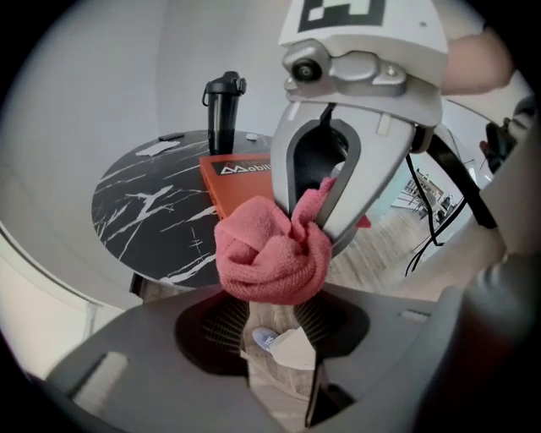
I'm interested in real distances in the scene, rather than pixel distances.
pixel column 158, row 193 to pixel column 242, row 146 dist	34 cm.
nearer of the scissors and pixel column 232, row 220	Not visible.
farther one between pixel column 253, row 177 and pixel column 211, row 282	Pixel column 253, row 177.
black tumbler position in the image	column 223, row 111
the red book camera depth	20 cm.
